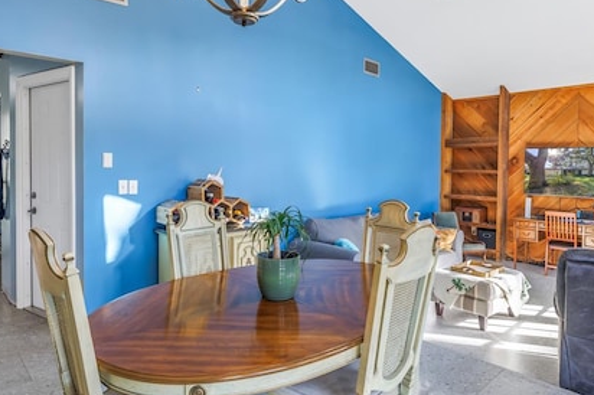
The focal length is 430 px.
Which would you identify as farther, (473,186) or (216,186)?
(473,186)

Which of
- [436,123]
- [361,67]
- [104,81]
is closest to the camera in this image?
[104,81]

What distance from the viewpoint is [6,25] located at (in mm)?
2909

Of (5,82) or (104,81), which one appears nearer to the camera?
(104,81)

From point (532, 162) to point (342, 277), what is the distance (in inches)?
207

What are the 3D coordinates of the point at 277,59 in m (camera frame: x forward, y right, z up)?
(4.57, -0.20, 1.46)

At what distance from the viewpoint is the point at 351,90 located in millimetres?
5423

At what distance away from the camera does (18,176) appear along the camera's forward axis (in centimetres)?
389

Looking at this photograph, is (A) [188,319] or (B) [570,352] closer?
(A) [188,319]

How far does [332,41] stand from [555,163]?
368 cm

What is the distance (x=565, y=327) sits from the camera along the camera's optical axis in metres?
2.61

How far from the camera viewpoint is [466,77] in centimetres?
638

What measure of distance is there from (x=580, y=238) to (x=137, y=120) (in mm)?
5497

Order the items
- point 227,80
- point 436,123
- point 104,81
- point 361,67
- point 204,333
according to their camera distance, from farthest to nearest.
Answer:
point 436,123, point 361,67, point 227,80, point 104,81, point 204,333

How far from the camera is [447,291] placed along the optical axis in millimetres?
3857

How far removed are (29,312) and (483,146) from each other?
6.38m

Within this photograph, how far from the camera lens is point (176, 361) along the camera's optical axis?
1343 mm

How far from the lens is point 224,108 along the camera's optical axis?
4.14 metres

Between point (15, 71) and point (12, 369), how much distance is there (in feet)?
8.65

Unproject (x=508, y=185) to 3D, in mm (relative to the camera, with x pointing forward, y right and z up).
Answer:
(6619, 3251, 192)

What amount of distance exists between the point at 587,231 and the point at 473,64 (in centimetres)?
267

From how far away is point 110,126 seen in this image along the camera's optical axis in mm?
3425

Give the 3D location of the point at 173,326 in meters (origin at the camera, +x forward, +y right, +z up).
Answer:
(1.61, -0.45, -0.48)
